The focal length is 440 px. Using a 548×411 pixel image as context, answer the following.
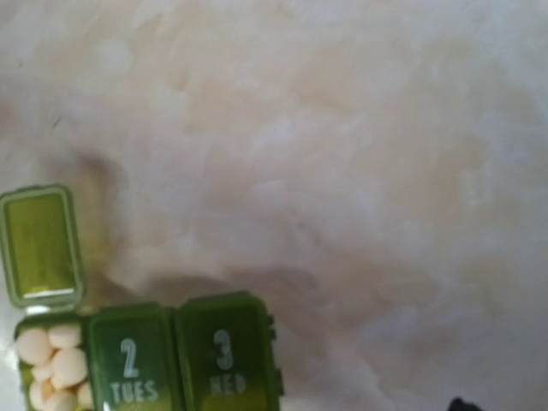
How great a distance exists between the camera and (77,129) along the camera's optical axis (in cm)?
16.8

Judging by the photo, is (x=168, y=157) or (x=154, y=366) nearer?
(x=154, y=366)

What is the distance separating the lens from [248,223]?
0.158 meters

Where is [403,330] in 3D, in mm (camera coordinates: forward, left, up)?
(150, -48, -45)

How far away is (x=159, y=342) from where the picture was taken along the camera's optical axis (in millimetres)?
129

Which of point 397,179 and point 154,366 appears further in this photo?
point 397,179

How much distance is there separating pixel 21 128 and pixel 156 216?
0.074 meters

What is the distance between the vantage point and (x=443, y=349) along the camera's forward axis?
5.82 inches

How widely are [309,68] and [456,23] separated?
68 millimetres

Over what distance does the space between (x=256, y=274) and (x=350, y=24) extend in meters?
0.108

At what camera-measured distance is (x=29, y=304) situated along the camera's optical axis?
136 millimetres

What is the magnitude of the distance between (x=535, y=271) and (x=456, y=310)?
0.117 feet

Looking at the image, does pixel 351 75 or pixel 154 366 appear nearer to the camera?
pixel 154 366

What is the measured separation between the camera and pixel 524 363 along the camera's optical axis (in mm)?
145

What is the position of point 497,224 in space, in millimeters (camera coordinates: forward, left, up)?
(155, -86, -7)

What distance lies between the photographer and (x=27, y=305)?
13.6 cm

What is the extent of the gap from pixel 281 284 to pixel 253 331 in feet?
0.095

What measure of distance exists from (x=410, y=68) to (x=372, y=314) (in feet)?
0.320

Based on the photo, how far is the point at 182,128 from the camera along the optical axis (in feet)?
0.544

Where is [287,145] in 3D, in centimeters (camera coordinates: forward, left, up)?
(16.3, -0.7, 2.3)

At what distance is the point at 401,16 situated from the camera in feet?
0.560
